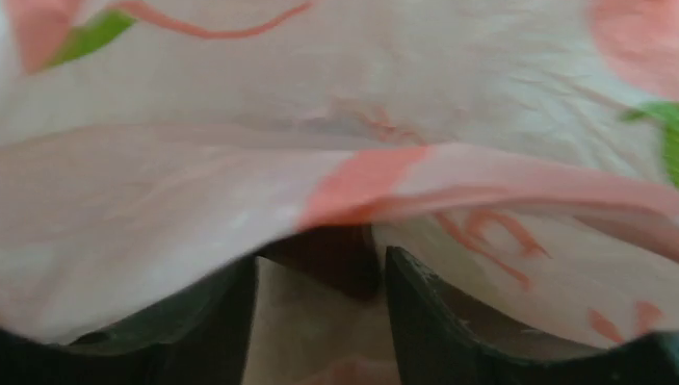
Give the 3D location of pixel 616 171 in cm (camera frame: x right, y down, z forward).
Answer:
(9.1, -0.7, 15.0)

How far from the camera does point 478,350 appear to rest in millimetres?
66

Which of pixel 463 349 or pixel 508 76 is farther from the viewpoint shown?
pixel 508 76

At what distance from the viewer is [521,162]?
0.150m

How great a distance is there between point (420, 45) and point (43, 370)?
16.4 cm

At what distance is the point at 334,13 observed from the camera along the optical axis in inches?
7.30

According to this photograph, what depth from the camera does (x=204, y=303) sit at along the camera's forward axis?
0.093m

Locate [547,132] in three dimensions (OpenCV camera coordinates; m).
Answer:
(0.072, -0.021, 0.158)

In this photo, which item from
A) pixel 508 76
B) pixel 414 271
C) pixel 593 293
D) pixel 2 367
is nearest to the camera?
pixel 2 367

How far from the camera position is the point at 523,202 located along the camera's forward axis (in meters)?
0.145

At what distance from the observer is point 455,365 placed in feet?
0.236

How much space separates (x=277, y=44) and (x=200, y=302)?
0.126 meters

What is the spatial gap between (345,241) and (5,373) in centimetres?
11.1

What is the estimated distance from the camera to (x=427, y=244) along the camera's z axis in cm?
15.1

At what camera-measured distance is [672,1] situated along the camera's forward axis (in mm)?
170

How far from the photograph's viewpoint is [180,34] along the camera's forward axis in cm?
19.5

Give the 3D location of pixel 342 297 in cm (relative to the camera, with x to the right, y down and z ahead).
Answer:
(0.1, 3.3, 14.5)

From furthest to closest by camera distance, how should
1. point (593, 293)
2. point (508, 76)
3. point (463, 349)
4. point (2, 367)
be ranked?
point (508, 76)
point (593, 293)
point (463, 349)
point (2, 367)

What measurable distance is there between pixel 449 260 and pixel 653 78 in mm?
98

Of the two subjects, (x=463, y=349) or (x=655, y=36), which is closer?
(x=463, y=349)

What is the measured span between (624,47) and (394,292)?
0.128 meters

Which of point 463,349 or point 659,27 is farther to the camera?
point 659,27

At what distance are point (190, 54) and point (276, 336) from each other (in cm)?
12.3
